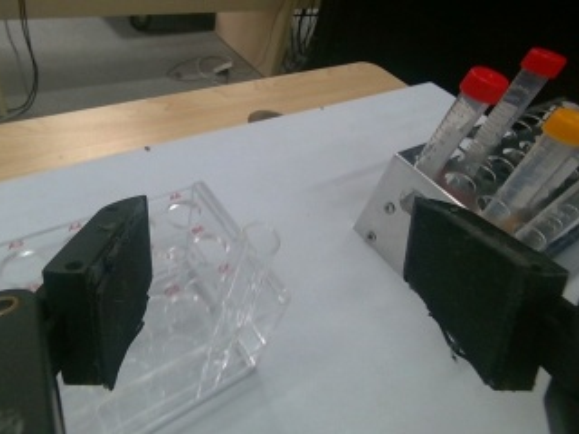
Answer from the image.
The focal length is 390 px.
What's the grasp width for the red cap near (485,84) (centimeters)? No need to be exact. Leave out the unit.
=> 2
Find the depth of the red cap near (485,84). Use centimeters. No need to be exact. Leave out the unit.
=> 21
